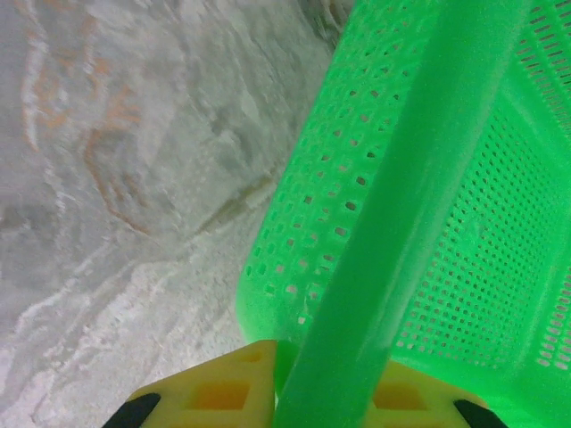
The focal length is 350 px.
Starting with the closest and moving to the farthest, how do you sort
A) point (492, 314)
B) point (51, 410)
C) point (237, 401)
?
point (237, 401) < point (51, 410) < point (492, 314)

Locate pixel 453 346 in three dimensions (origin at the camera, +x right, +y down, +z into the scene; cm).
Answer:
(10.0, 8.0, 21.1)

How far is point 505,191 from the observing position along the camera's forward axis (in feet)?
0.731

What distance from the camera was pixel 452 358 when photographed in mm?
211

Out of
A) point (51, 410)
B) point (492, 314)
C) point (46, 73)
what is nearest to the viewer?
point (46, 73)

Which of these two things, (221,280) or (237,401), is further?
(221,280)

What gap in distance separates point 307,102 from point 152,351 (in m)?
0.152

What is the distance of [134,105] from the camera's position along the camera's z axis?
0.150 metres

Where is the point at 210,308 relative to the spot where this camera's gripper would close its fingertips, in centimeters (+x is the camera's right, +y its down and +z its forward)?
(-4.3, 1.4, 9.0)

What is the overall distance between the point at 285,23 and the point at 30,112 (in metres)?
0.121

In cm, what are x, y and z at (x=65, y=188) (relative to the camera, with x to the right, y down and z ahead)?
(-9.2, -1.1, 14.3)

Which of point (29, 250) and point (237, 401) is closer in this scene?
point (237, 401)

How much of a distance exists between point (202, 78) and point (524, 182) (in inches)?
8.45

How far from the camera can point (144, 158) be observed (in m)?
0.156

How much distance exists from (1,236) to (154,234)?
5.7cm

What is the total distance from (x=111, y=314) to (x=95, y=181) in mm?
61

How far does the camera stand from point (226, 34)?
0.537 ft

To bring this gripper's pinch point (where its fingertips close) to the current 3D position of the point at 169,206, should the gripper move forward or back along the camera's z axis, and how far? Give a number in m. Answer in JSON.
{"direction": "forward", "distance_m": 0.072}

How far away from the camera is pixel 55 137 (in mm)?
138

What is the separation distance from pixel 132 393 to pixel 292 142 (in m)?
0.151

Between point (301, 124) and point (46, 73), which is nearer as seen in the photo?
point (46, 73)

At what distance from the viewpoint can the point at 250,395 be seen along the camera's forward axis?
0.061m

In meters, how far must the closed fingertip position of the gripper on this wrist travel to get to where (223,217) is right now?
0.098

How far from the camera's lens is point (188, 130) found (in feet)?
0.535

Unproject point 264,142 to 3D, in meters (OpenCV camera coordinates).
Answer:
(-0.013, -0.038, 0.182)

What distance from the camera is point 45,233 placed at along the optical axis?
0.142 meters

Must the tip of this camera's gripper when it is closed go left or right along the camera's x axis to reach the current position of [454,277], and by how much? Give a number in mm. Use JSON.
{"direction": "right", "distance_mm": 95}
